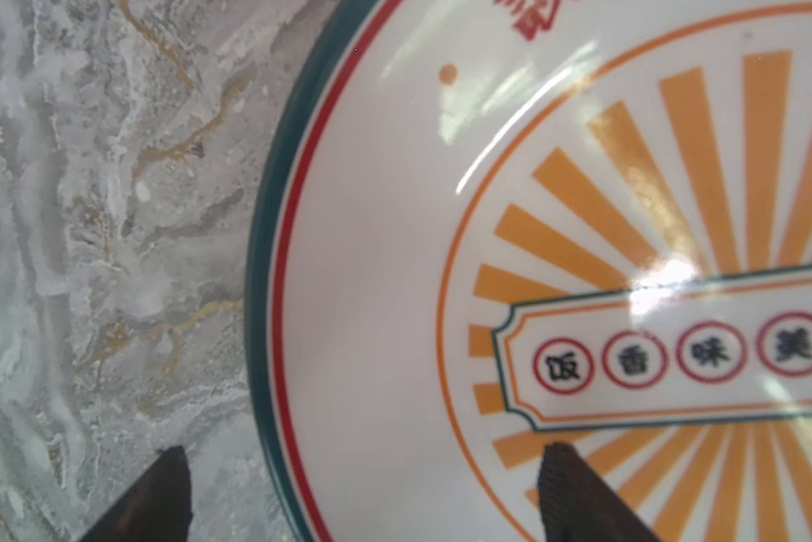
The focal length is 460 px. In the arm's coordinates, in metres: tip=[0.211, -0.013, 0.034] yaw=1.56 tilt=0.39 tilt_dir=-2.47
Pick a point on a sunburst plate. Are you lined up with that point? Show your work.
Sunburst plate: at (701, 205)
Where the gripper would land: (375, 438)
Offset right in the image ≈ 0.061 m
Offset up in the image ≈ 0.053 m
Image right, in the arm's axes = (cos(yaw), sin(yaw)) = (cos(1.56), sin(1.56)) = (0.011, 1.000)
Image up, in the arm's axes = (-sin(yaw), cos(yaw)) = (-1.000, 0.011)
Move = offset right * image right + offset up * image up = 0.061 * (0.011, 1.000) + 0.053 * (-1.000, 0.011) = (-0.052, 0.062) m
New position = tip + move = (0.211, -0.013) + (-0.052, 0.062) = (0.159, 0.049) m
Distance to move = sqrt((-0.052)^2 + 0.062^2) = 0.081 m
Lined up (within 0.02 m)? 0.081 >= 0.02, so no
